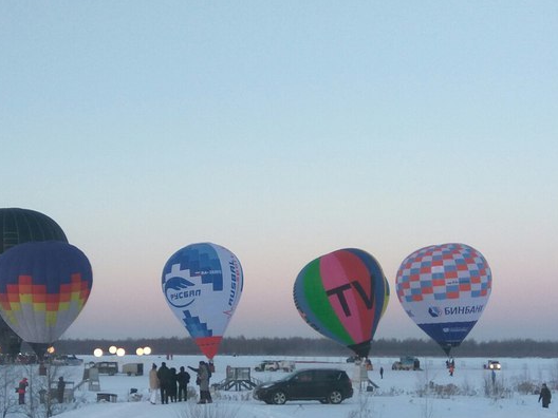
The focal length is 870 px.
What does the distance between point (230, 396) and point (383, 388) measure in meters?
9.48

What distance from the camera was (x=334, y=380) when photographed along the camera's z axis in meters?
29.4

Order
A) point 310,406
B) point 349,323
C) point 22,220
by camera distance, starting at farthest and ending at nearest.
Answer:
point 22,220 > point 349,323 > point 310,406

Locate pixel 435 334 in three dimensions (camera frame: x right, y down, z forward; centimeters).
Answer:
(715, 573, 3968)

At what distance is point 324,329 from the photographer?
122 ft

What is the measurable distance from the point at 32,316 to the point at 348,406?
15.0 m

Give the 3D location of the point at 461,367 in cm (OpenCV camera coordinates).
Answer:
(1456, 1274, 6943)

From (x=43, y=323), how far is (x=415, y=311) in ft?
54.3

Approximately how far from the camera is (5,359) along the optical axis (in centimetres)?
3683

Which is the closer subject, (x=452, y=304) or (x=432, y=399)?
(x=432, y=399)

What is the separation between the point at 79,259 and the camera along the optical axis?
37.7m

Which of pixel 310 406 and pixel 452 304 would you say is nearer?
pixel 310 406

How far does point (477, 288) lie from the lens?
128ft

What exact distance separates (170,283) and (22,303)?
628 cm

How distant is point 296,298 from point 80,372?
26326 mm

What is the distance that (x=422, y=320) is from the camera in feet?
130

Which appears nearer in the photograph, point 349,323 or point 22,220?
point 349,323

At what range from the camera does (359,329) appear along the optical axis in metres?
35.8

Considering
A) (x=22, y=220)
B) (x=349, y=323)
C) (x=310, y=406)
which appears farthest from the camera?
(x=22, y=220)

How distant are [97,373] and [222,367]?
23.9 meters

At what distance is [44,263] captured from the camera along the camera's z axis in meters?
36.3

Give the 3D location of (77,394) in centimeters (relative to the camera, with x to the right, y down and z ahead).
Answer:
(-920, 848, 3905)

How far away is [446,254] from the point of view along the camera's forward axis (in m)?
39.7
